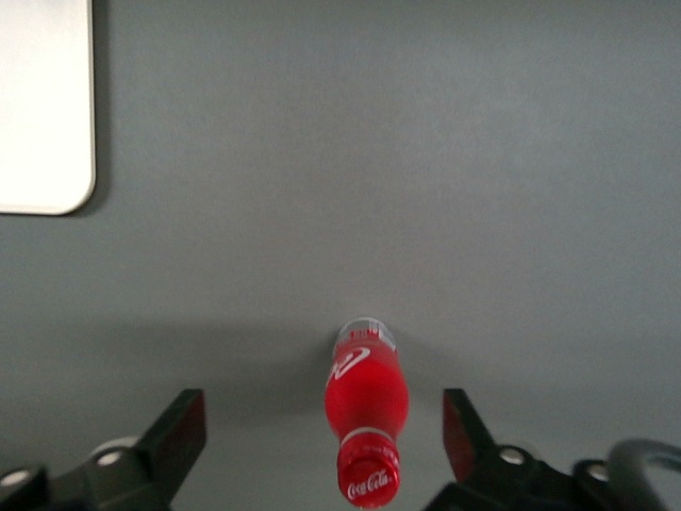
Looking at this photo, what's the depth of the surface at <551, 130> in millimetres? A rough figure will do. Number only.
339
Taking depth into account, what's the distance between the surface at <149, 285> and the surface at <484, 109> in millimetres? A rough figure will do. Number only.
324
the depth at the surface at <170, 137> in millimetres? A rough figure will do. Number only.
346
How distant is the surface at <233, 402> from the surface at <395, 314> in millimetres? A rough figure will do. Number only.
165
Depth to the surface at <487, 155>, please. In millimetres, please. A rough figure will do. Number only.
342
